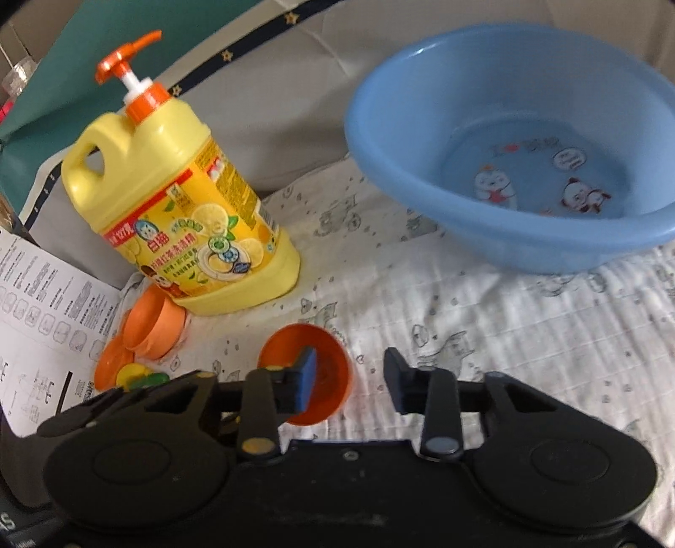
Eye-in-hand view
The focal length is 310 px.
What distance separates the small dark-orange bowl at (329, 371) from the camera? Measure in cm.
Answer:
18.8
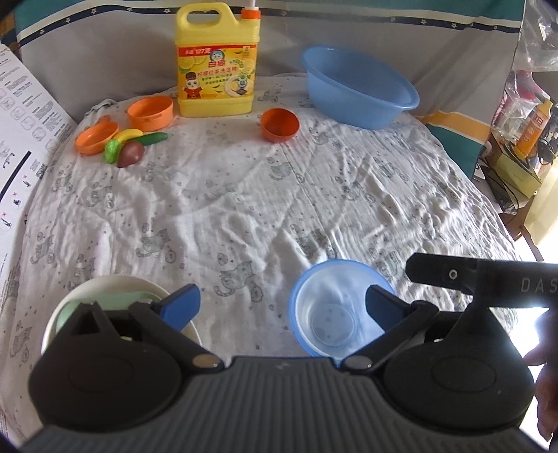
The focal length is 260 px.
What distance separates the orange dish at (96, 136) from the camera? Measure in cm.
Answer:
39.1
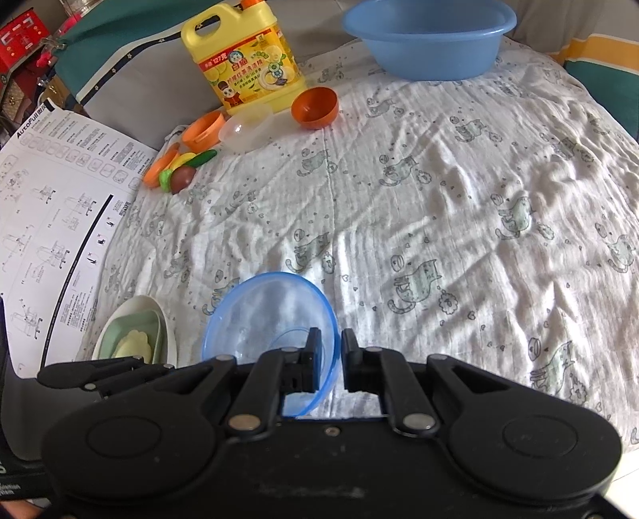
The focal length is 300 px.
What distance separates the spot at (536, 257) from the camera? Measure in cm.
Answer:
19.0
